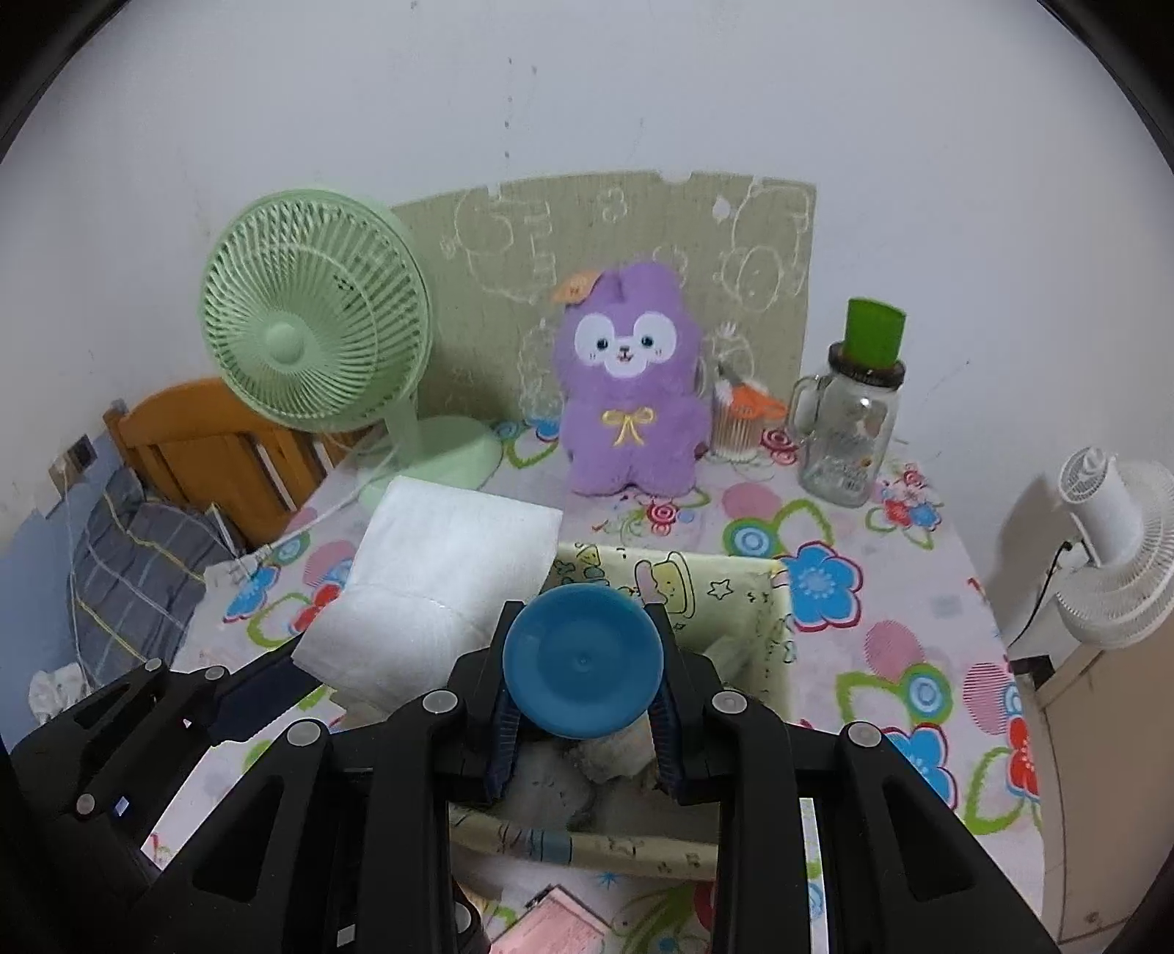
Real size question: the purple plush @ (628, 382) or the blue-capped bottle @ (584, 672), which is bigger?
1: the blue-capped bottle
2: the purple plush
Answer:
2
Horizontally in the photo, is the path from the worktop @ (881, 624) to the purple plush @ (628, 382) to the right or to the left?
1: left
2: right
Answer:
1
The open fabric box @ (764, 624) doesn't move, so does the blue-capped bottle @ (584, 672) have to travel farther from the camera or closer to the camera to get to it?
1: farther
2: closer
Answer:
1
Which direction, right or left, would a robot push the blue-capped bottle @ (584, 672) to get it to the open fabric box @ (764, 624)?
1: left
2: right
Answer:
2
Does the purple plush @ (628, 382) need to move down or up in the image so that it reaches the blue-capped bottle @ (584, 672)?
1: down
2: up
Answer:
1
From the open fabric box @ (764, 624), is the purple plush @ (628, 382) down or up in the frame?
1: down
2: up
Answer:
2
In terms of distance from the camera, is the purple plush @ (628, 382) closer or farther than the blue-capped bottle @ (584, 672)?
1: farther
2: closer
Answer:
1
